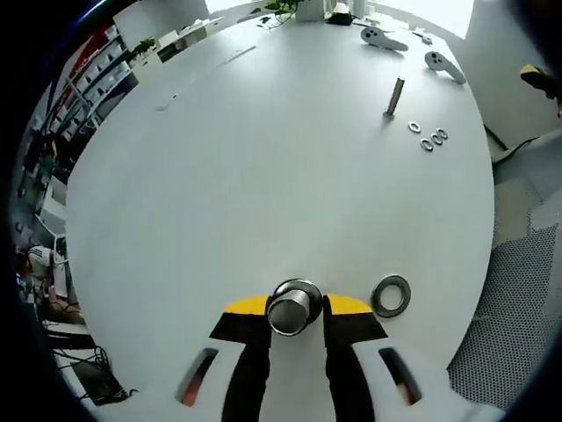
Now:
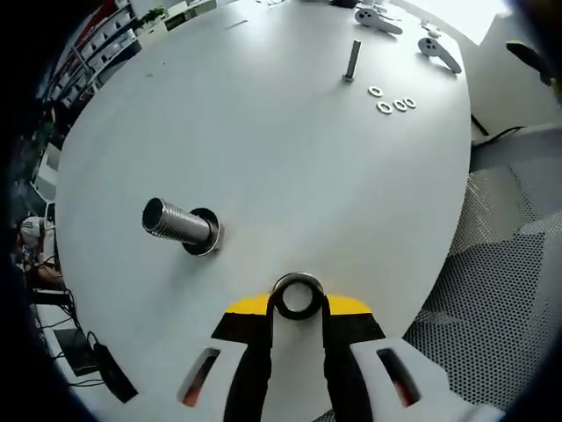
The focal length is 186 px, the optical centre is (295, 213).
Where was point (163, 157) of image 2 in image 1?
[215, 215]
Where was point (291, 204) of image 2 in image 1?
[376, 258]
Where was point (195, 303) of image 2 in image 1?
[291, 364]
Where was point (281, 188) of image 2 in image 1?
[365, 244]
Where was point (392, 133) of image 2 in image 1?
[437, 171]
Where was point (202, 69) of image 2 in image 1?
[228, 104]
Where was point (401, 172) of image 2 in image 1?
[450, 209]
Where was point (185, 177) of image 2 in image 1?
[254, 239]
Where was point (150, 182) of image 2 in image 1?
[204, 244]
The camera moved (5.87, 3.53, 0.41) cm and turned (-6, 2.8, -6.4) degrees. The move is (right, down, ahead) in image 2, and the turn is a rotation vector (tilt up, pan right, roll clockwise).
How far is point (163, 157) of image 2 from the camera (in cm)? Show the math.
In image 1: (215, 215)
Lens distortion: too large to triangulate
Estimated depth ≈ 15.6 cm
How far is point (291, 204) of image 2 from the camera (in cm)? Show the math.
In image 1: (376, 258)
Lens distortion: too large to triangulate
Estimated depth ≈ 14.1 cm
